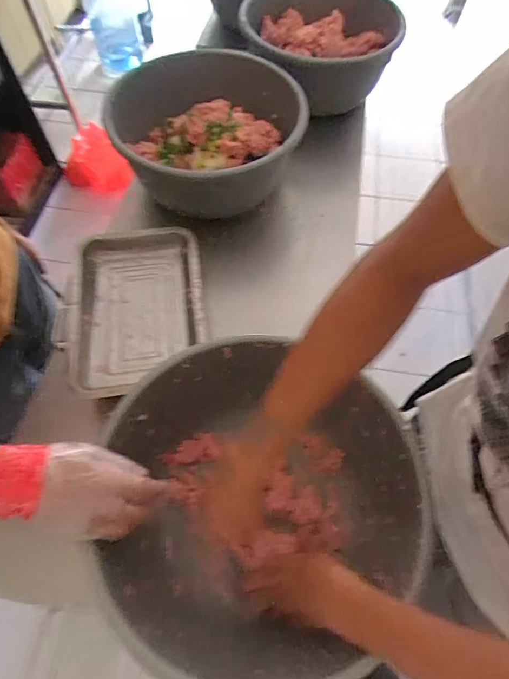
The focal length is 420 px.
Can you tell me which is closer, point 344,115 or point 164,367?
point 164,367

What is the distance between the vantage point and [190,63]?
0.808 meters

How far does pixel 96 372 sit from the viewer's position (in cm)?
65.8

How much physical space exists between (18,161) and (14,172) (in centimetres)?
5.1

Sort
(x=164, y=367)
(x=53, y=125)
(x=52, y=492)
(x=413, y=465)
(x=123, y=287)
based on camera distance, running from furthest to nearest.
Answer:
1. (x=53, y=125)
2. (x=123, y=287)
3. (x=413, y=465)
4. (x=164, y=367)
5. (x=52, y=492)

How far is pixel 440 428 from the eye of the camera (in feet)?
1.756

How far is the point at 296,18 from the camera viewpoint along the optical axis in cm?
107.9

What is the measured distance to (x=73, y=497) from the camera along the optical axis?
420 mm

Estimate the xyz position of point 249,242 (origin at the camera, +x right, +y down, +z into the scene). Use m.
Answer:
(-0.010, -0.203, 0.878)

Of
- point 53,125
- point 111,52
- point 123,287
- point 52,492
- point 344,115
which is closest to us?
point 52,492

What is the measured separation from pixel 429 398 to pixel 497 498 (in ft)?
0.610

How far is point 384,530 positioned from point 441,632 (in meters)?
0.204

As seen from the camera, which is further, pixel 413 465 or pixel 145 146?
pixel 145 146

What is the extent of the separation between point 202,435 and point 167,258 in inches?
12.87

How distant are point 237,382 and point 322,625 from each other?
298 millimetres

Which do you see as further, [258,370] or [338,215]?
[338,215]

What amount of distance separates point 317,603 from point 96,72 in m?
2.622

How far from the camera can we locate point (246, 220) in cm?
85.6

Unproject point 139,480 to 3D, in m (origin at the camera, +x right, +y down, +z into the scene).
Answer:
(-0.124, 0.153, 0.460)

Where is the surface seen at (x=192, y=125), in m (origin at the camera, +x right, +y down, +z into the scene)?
(-0.121, -0.417, 0.817)

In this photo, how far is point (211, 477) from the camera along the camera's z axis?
610 mm

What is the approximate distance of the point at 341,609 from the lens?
41.8 cm

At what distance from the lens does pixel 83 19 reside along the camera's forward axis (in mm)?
2041
